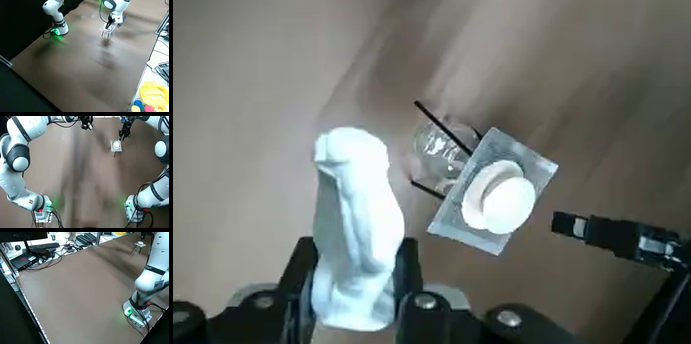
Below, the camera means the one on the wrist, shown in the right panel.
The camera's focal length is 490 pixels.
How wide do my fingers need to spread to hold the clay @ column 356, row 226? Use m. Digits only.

0.03

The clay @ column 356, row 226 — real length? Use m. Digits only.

0.06

